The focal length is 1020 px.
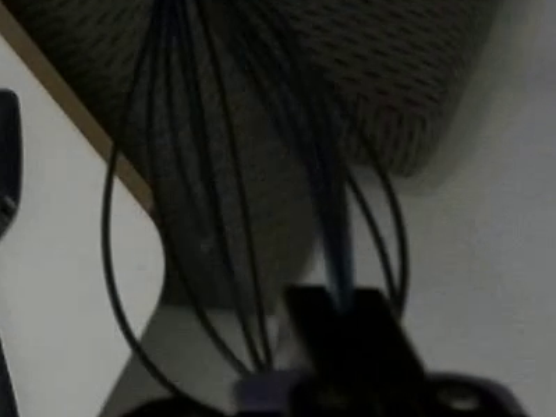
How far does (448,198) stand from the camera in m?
0.892

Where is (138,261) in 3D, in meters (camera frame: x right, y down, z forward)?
(-0.088, 0.033, 0.634)

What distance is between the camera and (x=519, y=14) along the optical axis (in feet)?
3.104

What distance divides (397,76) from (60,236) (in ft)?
1.205

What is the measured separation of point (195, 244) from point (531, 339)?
0.877 feet

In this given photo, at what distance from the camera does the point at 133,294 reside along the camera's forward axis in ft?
2.079

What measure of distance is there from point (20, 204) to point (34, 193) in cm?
1.1

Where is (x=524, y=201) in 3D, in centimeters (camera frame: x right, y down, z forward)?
(19.7, -0.5, 85.8)

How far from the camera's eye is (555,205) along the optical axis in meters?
0.846

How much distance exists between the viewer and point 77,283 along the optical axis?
1.914 ft

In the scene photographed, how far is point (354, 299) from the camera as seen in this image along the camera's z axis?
0.533ft

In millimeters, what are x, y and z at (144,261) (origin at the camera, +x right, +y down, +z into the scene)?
(-85, 34, 639)

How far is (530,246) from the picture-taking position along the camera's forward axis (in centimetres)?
83.7

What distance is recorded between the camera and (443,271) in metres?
0.861

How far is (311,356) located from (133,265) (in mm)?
494

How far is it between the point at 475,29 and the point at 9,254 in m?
0.506

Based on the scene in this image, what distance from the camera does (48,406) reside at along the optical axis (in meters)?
0.568
